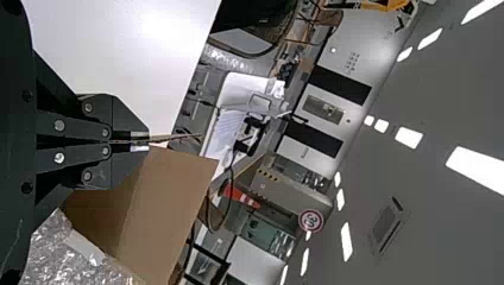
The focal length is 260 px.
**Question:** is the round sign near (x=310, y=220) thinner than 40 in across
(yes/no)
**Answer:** yes

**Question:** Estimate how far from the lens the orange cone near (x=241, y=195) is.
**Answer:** Estimated at 4941 mm.

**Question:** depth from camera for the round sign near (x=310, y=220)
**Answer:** About 4846 mm from the camera.

